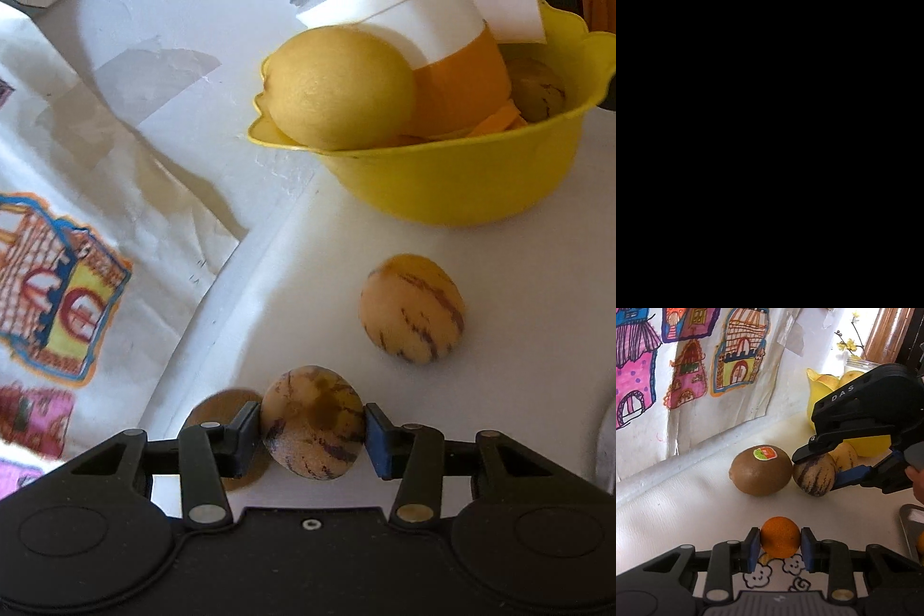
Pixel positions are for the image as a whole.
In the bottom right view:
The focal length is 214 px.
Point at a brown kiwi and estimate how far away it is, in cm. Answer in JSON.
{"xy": [760, 473], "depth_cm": 19.8}
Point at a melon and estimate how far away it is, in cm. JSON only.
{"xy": [814, 475], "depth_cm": 20.9}
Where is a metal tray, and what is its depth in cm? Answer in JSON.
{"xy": [913, 520], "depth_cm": 26.2}
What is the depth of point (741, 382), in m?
0.220
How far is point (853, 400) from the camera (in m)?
0.142
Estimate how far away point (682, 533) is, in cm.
16.1
